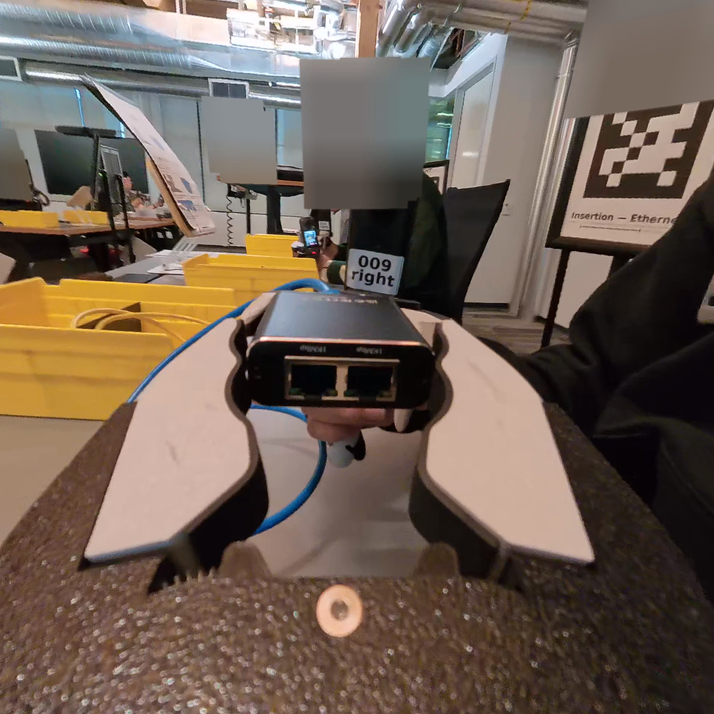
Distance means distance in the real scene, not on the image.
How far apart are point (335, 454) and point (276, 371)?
16.9 centimetres

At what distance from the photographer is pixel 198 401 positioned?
0.285 ft

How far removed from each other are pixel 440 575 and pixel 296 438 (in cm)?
33.0

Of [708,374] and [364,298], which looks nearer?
[364,298]

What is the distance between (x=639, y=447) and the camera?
25.5 cm

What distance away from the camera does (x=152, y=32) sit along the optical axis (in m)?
4.387

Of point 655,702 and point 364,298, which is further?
point 364,298

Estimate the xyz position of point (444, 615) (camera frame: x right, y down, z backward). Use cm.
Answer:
(1.1, 3.3, -4.9)

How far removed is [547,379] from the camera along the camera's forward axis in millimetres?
351

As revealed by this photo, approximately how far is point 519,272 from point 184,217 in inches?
144.61

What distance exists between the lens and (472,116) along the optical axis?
4.190 meters

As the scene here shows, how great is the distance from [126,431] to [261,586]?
4.8 cm

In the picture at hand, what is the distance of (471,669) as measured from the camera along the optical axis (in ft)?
0.148

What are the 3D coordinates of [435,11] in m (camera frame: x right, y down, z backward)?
(0.602, -2.750, -2.983)

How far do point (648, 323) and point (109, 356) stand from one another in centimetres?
47.1

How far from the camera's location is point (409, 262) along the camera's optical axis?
0.975 meters

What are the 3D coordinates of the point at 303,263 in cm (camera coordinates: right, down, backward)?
(-14.2, -24.1, -95.1)

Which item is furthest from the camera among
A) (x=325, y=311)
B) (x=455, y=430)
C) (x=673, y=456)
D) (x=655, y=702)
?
(x=673, y=456)

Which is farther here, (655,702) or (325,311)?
(325,311)

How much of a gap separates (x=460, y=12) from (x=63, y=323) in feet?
12.519

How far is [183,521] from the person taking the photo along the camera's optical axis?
0.204 ft

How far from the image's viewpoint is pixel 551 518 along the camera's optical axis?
0.066 meters

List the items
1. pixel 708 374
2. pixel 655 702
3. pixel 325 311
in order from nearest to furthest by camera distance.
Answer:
pixel 655 702 < pixel 325 311 < pixel 708 374
